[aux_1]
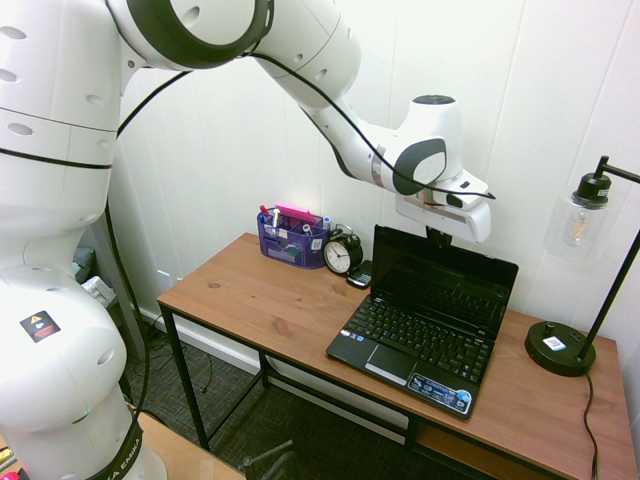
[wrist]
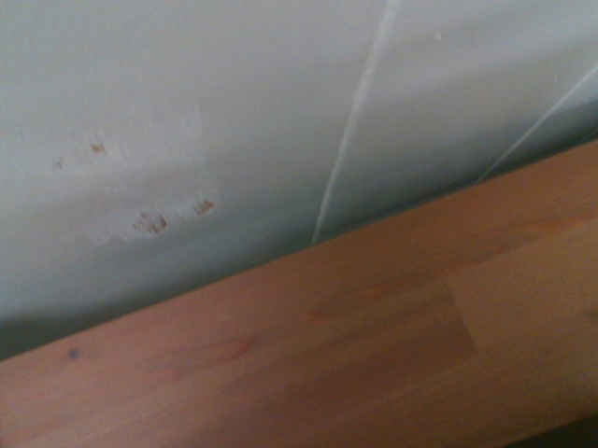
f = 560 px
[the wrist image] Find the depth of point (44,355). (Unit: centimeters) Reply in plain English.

Point (44,355) lies at roughly 27.7 cm from the camera.

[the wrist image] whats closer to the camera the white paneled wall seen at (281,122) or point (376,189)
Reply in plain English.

Of the white paneled wall seen at (281,122) and point (376,189), the lower depth value goes to the white paneled wall seen at (281,122).

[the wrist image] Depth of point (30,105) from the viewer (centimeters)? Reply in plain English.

The distance between the lens and point (30,105) is 15.4 cm.

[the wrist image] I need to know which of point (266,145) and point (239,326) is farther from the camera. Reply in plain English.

Comparing point (239,326) and point (266,145), the more distant object is point (239,326).

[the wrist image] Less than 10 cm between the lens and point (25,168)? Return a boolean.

false

